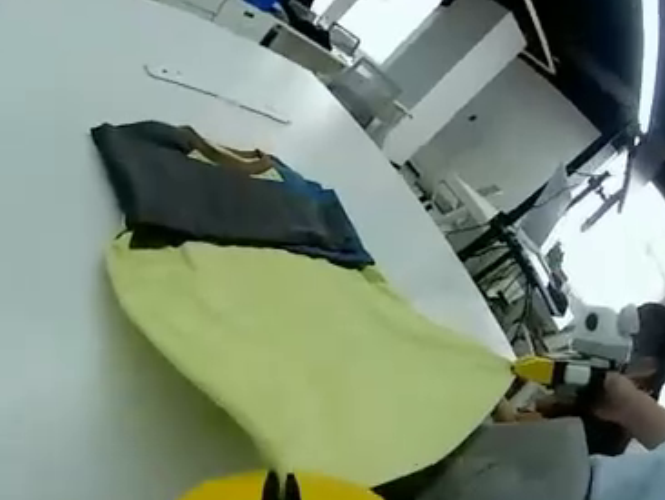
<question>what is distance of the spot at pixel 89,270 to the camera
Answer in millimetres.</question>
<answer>Roughly 225 mm from the viewpoint.</answer>
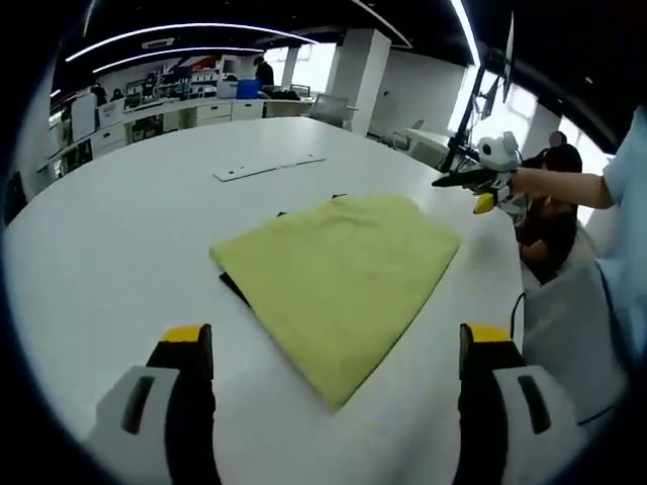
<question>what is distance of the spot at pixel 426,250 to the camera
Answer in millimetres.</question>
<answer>Roughly 310 mm from the viewpoint.</answer>
